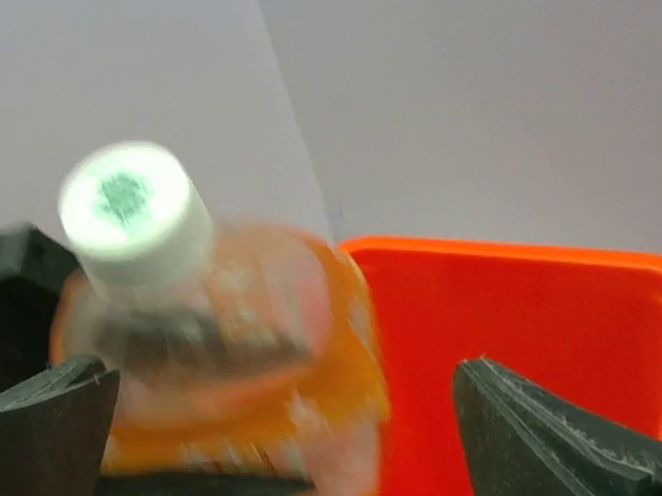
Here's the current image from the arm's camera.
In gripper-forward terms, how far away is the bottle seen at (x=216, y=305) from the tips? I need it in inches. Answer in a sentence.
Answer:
The approach depth from the fingertips to the bottle seen at (x=216, y=305) is about 0.5 inches.
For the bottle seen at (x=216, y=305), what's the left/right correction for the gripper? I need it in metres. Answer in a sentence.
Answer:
Centering the tool tip on the bottle seen at (x=216, y=305) calls for a sideways translation of 0.016 metres left.
